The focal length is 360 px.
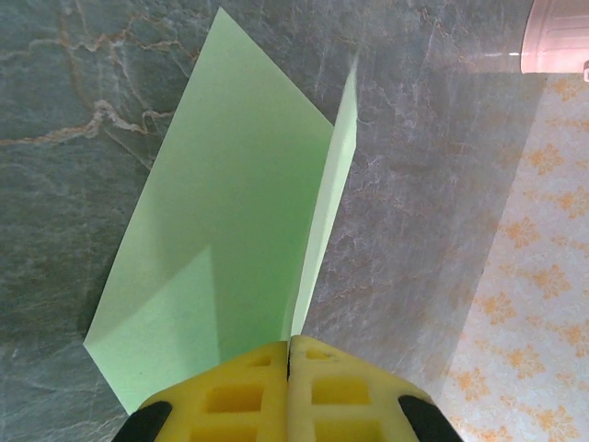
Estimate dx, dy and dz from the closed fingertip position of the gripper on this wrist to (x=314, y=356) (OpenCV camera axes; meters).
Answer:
(0.004, -0.005, -0.014)

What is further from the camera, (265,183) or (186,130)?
(265,183)

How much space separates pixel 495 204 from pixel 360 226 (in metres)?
0.43

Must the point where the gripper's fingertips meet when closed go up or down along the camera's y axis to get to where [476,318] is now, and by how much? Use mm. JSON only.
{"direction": "down", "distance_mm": 137}

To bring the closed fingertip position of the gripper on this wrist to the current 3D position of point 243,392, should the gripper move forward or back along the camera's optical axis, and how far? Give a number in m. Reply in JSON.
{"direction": "back", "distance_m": 0.021}

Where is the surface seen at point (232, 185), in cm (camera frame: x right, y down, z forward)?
(-1.9, -1.2, 12.1)

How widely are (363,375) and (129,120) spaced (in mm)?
82

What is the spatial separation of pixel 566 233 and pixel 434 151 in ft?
1.57

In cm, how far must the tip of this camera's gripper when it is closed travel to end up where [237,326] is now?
4.9

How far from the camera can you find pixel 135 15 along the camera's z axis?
0.285 ft

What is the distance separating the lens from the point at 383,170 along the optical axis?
8.42 inches

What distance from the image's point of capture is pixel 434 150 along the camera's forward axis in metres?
0.27

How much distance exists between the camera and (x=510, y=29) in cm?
35.4

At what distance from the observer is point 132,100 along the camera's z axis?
3.61 inches

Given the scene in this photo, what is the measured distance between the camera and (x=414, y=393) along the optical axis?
63mm

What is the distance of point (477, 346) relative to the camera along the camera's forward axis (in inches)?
24.81

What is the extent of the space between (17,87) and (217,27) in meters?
0.06

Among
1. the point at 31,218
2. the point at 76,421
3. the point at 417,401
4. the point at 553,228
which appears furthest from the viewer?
the point at 553,228

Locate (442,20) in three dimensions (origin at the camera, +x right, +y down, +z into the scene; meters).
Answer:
(0.095, -0.126, 0.225)

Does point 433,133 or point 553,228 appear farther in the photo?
point 553,228

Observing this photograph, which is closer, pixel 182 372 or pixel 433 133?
pixel 182 372

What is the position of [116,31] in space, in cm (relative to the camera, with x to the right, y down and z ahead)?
(-4.1, -4.5, 8.5)

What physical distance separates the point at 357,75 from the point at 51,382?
16.2cm

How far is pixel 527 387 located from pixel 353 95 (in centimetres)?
63.3

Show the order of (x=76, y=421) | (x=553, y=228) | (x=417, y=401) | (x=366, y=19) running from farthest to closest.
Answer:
1. (x=553, y=228)
2. (x=366, y=19)
3. (x=76, y=421)
4. (x=417, y=401)

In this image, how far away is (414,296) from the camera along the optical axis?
331 mm

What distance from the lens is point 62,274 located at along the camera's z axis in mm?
89
